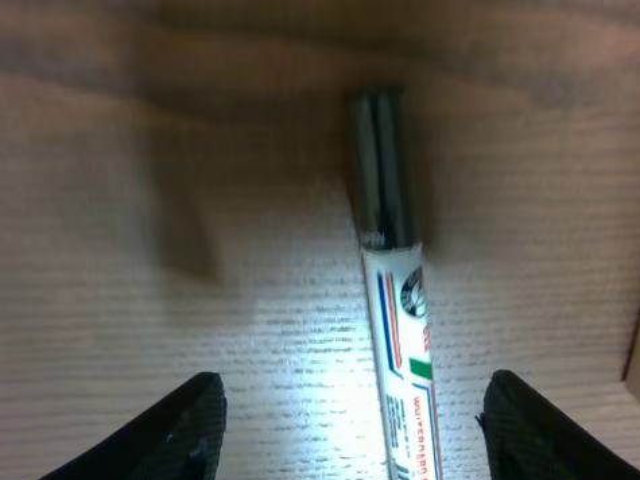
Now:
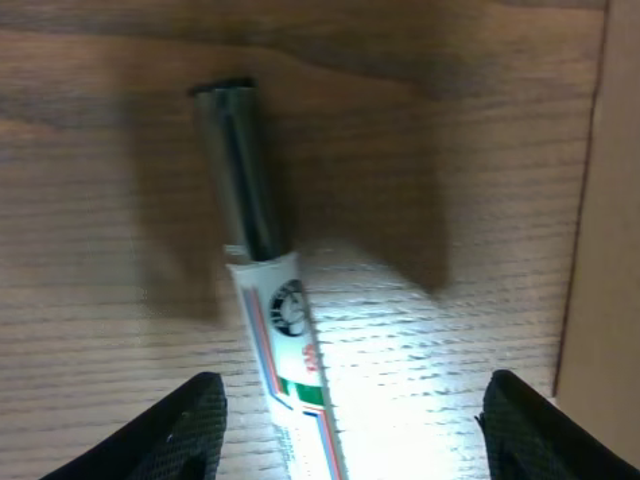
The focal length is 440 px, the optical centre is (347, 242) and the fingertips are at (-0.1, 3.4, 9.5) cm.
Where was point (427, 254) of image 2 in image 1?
[528, 247]
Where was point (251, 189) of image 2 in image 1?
[391, 184]
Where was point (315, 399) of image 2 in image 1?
[426, 373]
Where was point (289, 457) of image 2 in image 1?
[399, 426]
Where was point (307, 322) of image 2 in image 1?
[426, 305]
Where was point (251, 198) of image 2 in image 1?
[390, 192]
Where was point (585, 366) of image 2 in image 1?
out of view
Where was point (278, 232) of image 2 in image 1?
[410, 223]
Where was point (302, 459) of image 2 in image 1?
[411, 427]
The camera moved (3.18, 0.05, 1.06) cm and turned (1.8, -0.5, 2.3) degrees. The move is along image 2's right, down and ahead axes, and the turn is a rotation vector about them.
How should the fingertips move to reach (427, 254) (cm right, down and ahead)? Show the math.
Same point in image 1: (528, 247)
Lens distortion: small
Corrected for the turn = (528, 247) rotated by (-1.8, 0.5, -2.3) degrees = (533, 253)
Disparity in x = 533 - 427 = 106 px
Pixels from centre = 533 - 347 = 186 px
Depth = (focal length * move right - pixels from centre * move ahead) / disparity = (440 * 3.18 - 186 * 1.06) / 106 = (1399.2 - 197.16) / 106 = 1202.04 / 106 = 11.3 cm
Right of the camera = (x - centre x) * depth / focal length = (427 - 347) * 11.3 / 440 = 2.1 cm
Down from the camera = (y - centre y) * depth / focal length = (254 - 242) * 11.3 / 440 = 0.3 cm
Offset = (right, down, depth) - fingertips = (2.1, 0.3, 11.3) - (-0.1, 3.4, 9.5) = (2.2, -3.1, 1.8) cm
Is that point where the fingertips would close? no
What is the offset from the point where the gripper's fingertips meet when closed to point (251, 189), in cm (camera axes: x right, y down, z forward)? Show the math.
Same point in image 1: (391, 184)
Lens distortion: small
Corrected for the turn = (391, 184) rotated by (-1.8, 0.5, -2.3) degrees = (393, 196)
Disparity in x = 393 - 251 = 142 px
Pixels from centre = 393 - 347 = 46 px
Depth = (focal length * move right - pixels from centre * move ahead) / disparity = (440 * 3.18 - 46 * 1.06) / 142 = (1399.2 - 48.76) / 142 = 1350.44 / 142 = 9.5 cm
Right of the camera = (x - centre x) * depth / focal length = (251 - 347) * 9.5 / 440 = -2.1 cm
Down from the camera = (y - centre y) * depth / focal length = (189 - 242) * 9.5 / 440 = -1.1 cm
Offset = (right, down, depth) - fingertips = (-2.1, -1.1, 9.5) - (-0.1, 3.4, 9.5) = (-2.0, -4.5, 0.0) cm
Is that point where the fingertips would close? no
